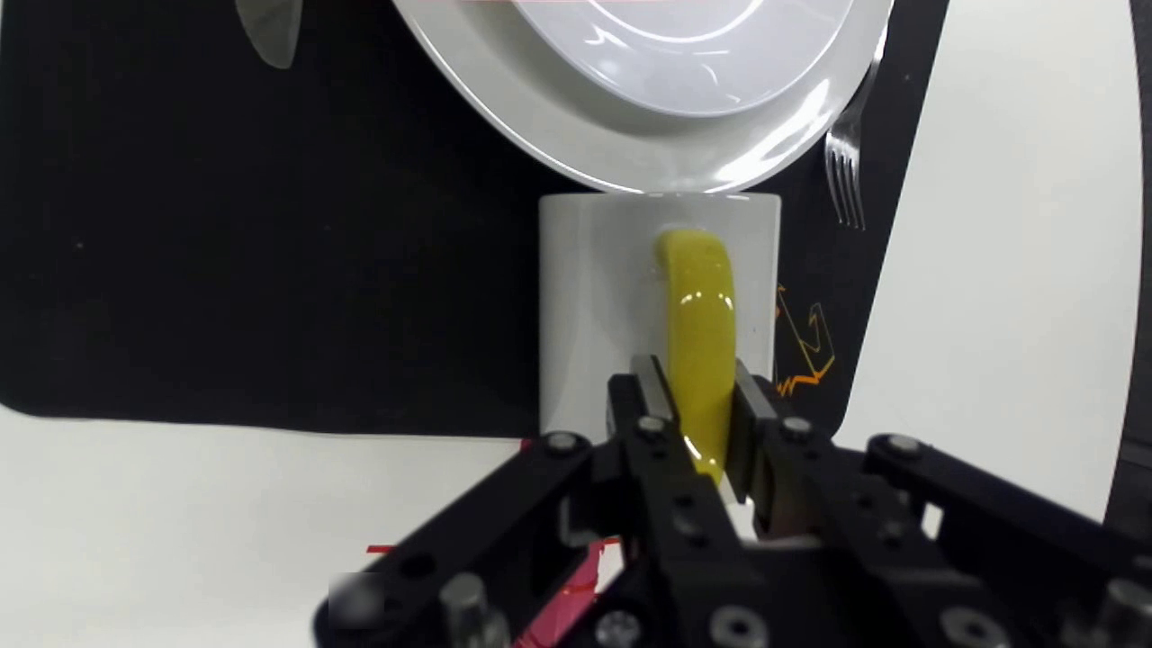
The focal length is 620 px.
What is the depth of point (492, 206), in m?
0.231
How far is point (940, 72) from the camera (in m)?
0.335
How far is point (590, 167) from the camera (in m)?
0.218
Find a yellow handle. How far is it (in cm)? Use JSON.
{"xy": [703, 315], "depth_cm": 14.9}
